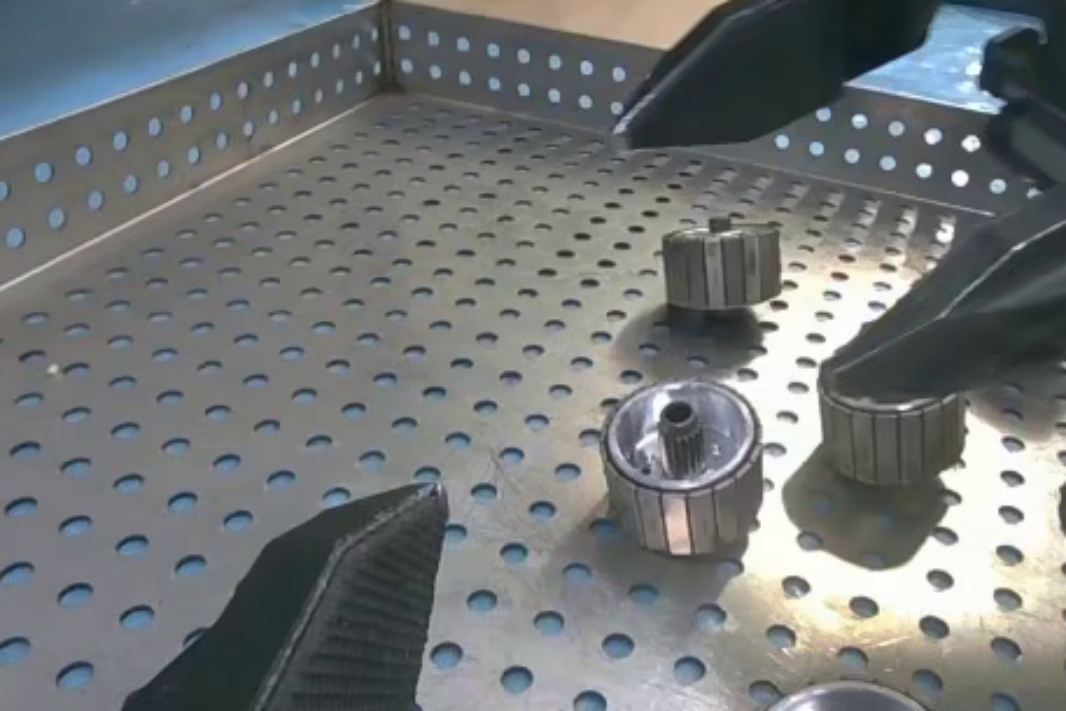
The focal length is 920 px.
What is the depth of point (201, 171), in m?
0.33
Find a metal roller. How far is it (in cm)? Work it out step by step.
Location: (724, 266)
Edges: (663, 264), (780, 264)
Apparent size = 780 - 663 = 117 px
Actual size ≈ 3.4 cm
Depth = focal length * actual size / apparent size = 920 * 3.4 / 117 = 26.7 cm
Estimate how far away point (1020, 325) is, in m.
0.13
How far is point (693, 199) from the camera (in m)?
0.35
